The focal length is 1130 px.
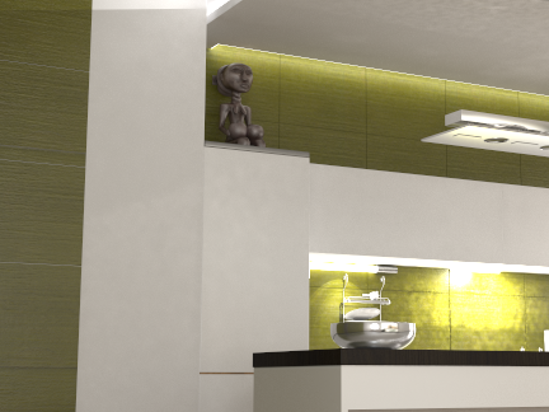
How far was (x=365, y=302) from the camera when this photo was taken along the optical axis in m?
5.77

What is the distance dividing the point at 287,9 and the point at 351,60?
2.85ft

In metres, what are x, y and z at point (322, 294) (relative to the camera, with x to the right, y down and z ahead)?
(0.24, 0.45, 5.75)

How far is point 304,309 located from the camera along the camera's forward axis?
16.9 ft

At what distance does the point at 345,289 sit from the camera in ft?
19.1

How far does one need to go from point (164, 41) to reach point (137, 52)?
140mm

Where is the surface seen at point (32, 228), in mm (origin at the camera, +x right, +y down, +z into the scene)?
(-980, 89, 4643)

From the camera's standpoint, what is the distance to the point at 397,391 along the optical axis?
375 centimetres

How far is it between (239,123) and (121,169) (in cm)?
74

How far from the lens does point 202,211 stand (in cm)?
500

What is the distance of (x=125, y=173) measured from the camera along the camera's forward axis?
4.86 metres

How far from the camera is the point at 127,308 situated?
4786 millimetres

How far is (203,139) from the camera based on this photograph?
504 centimetres

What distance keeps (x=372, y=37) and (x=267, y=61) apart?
630 millimetres

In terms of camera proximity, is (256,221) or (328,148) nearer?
(256,221)

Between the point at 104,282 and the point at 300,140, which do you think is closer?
the point at 104,282

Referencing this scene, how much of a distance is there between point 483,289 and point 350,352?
268cm

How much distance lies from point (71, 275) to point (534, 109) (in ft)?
10.2

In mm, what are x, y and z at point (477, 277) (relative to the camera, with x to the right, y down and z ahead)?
(1122, 397, 6199)

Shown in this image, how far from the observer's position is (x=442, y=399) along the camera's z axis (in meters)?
3.83

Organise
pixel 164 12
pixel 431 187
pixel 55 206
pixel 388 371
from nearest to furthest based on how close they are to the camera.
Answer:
pixel 388 371 < pixel 55 206 < pixel 164 12 < pixel 431 187

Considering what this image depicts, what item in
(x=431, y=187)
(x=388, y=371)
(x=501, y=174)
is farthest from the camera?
(x=501, y=174)

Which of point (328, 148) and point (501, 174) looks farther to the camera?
point (501, 174)
